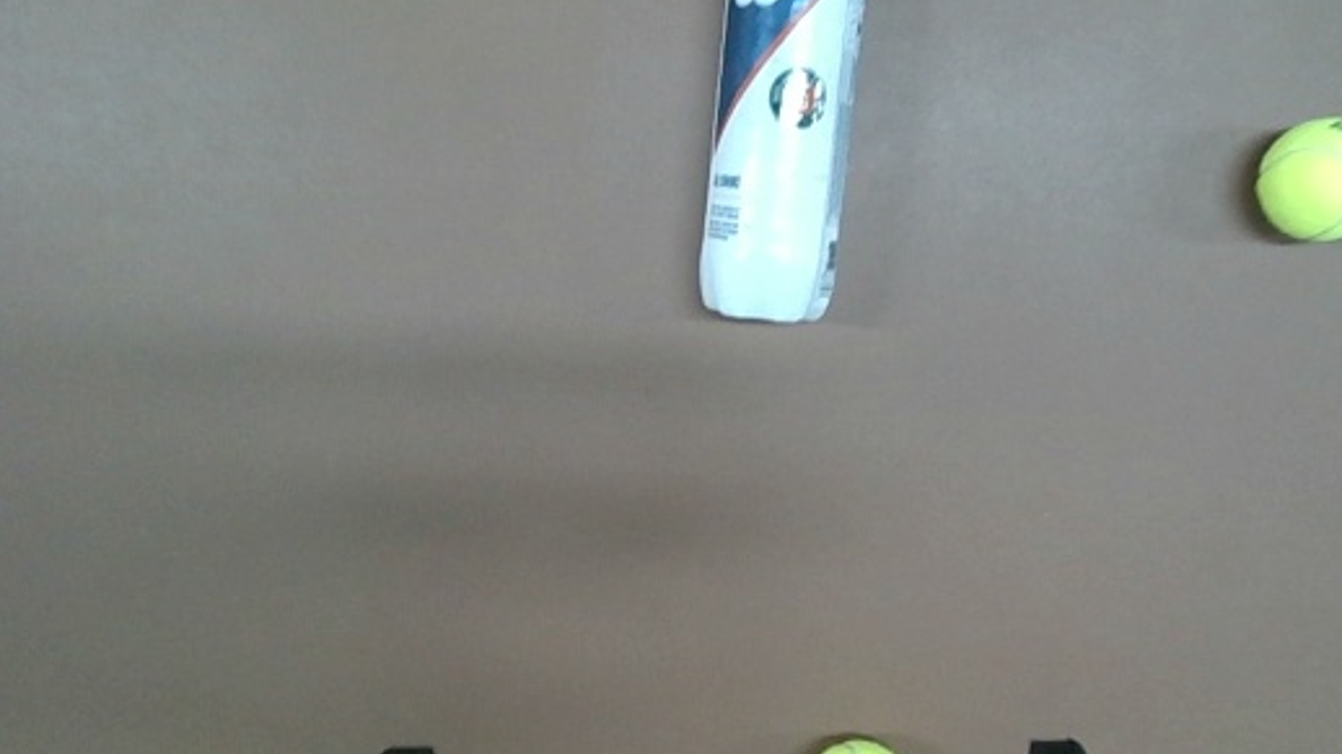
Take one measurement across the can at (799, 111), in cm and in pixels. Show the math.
Physical span ≈ 6.9 cm
Edges: (719, 103), (850, 117)
Apparent span = sqrt((850 - 719)^2 + (117 - 103)^2) = 132 px
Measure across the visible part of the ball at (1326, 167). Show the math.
Physical span ≈ 6.4 cm
Edges: (1326, 120), (1326, 239)
Apparent span = 239 - 120 = 119 px
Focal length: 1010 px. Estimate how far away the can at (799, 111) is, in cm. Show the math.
Depth = focal length * physical span / apparent span = 1010 * 6.9 / 132 = 52.8 cm
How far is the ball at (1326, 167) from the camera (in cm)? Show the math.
Depth = focal length * physical span / apparent span = 1010 * 6.4 / 119 = 54.3 cm
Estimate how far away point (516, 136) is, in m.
0.581
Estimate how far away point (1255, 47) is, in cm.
57.2
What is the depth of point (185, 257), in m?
0.592
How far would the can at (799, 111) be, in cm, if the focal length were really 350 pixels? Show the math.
Depth = focal length * physical span / apparent span = 350 * 6.9 / 132 = 18.3 cm
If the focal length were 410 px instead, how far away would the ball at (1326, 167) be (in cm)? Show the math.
Depth = focal length * physical span / apparent span = 410 * 6.4 / 119 = 22.1 cm
